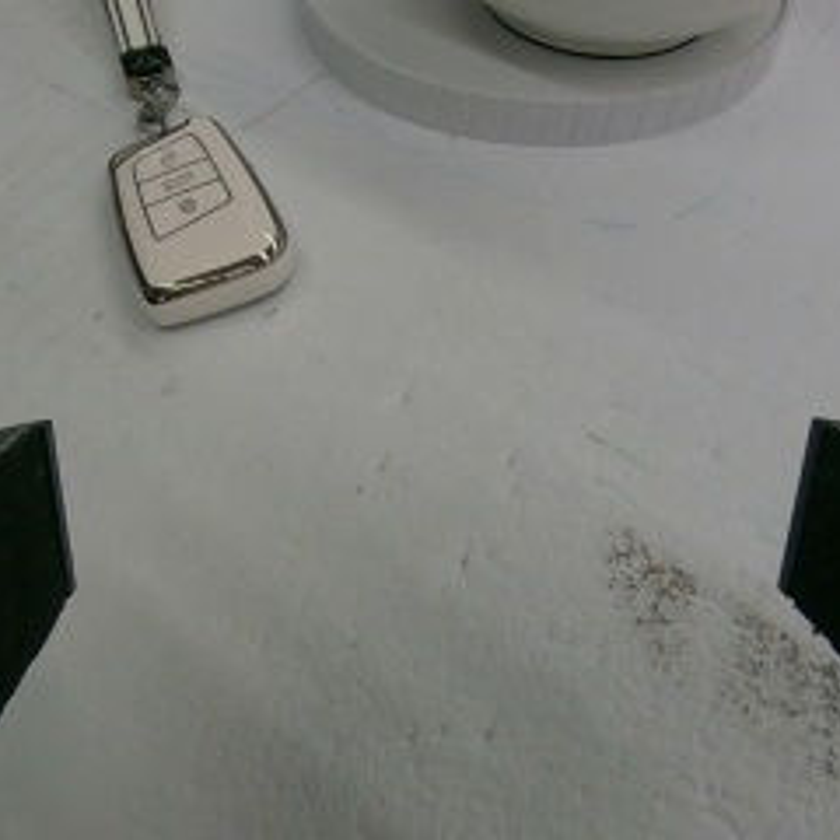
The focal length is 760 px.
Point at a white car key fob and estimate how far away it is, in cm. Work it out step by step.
Position in the image: (201, 222)
Endpoints: (128, 240), (264, 195)
Size in the image = √((264 − 128)² + (240 − 195)²) = 143 px
Actual size ≈ 3.6 cm
Depth = focal length × actual size / size in the image = 760 × 3.6 / 143 = 19.1 cm
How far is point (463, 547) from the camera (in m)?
0.155
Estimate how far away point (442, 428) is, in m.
0.172
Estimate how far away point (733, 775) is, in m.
0.129
